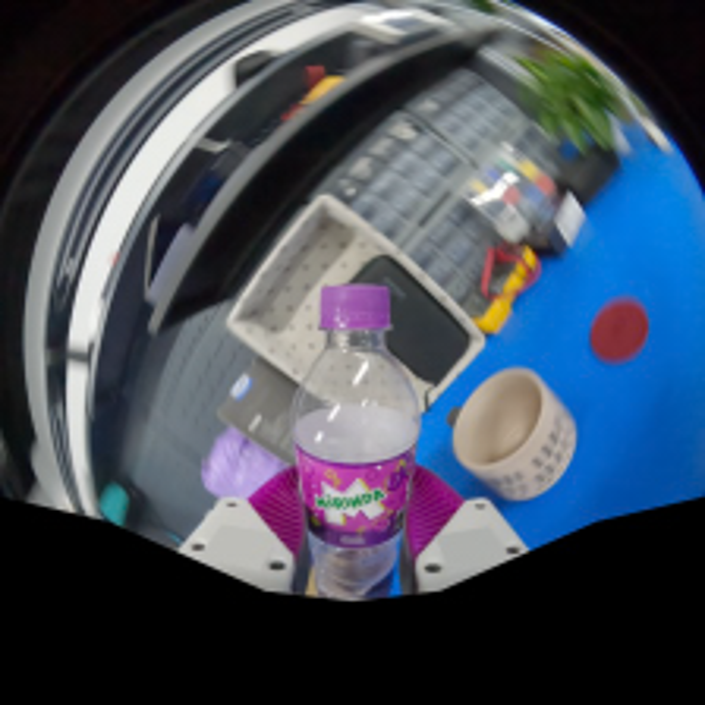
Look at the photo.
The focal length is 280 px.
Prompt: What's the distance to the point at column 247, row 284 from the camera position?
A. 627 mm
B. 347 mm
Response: A

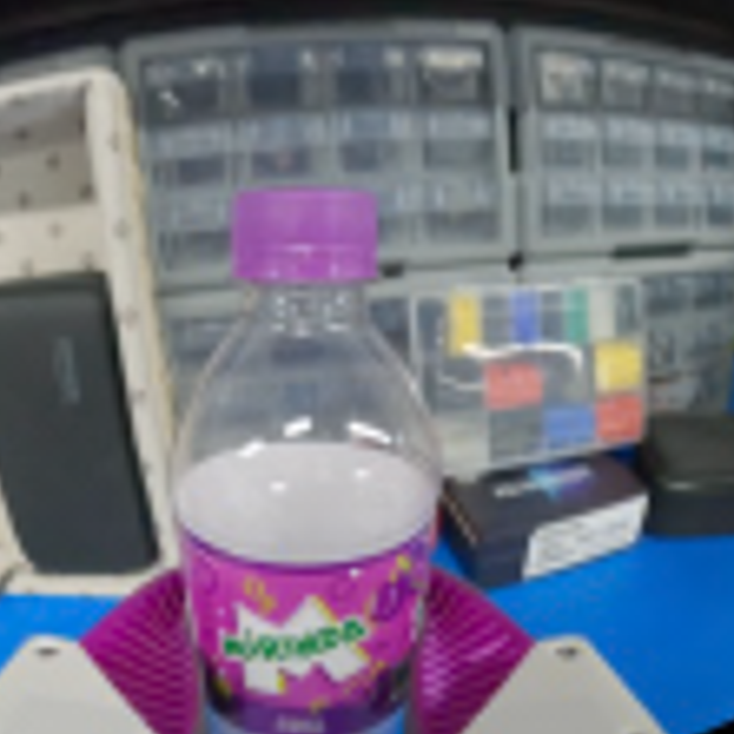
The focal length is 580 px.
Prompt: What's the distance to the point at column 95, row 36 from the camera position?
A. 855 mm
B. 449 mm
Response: B

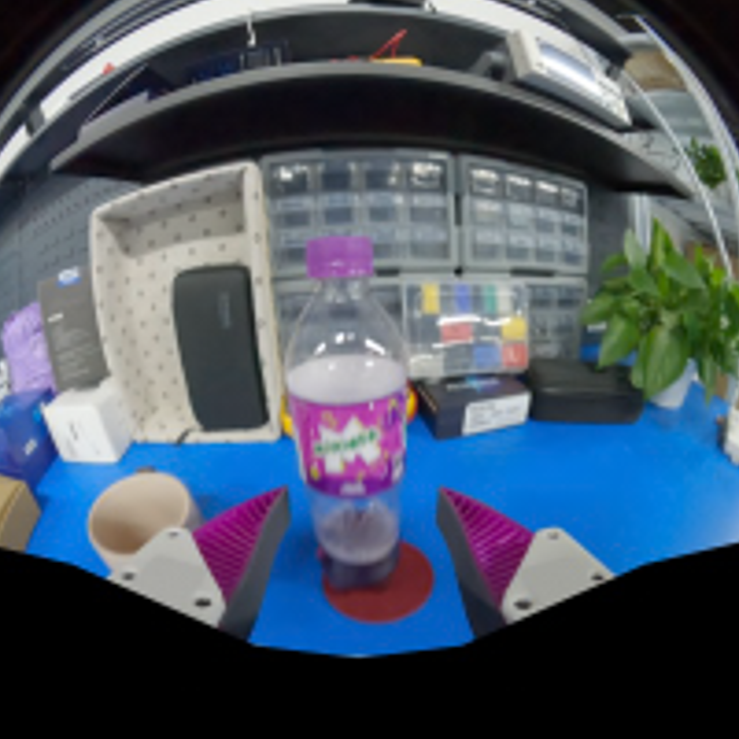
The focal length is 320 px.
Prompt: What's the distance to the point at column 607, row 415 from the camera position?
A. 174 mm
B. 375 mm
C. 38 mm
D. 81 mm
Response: B

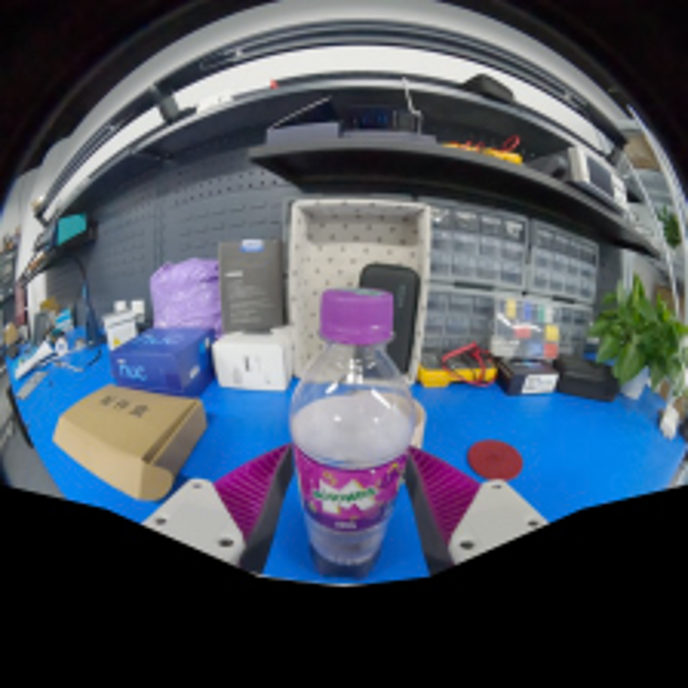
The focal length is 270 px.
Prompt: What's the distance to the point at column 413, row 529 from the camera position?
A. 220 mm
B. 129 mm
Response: A

